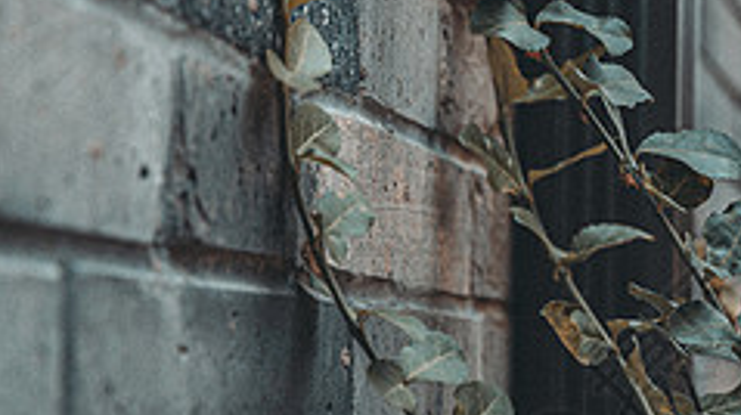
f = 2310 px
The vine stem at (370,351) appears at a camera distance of 0.946 meters.
